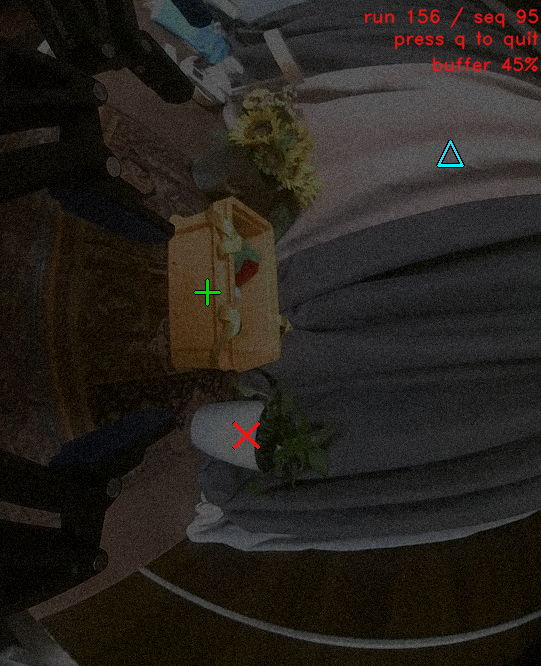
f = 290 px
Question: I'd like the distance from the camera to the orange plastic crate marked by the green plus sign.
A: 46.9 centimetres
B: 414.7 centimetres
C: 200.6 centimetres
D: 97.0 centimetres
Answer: A

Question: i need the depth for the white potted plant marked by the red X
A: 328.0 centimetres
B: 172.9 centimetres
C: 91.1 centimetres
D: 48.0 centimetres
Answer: D

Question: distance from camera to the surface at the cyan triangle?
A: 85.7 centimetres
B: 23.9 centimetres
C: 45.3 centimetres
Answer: C

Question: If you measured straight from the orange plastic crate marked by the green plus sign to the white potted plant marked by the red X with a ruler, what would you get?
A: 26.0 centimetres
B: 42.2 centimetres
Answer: A

